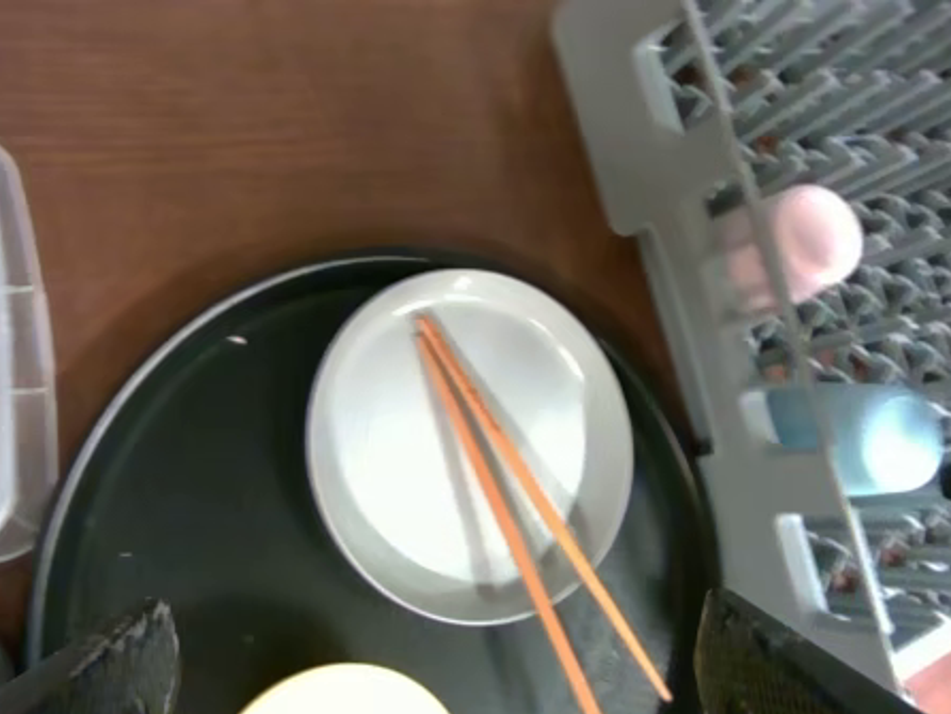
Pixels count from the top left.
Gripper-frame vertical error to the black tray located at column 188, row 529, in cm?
down: 13.1 cm
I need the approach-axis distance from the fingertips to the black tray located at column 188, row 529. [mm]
190 mm
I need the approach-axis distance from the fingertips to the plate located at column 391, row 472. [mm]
235 mm
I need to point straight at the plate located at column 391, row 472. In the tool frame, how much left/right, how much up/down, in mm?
left: 27 mm, down: 128 mm
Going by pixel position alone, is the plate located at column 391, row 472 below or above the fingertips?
above
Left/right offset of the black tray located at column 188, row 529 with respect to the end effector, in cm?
left: 11.9 cm
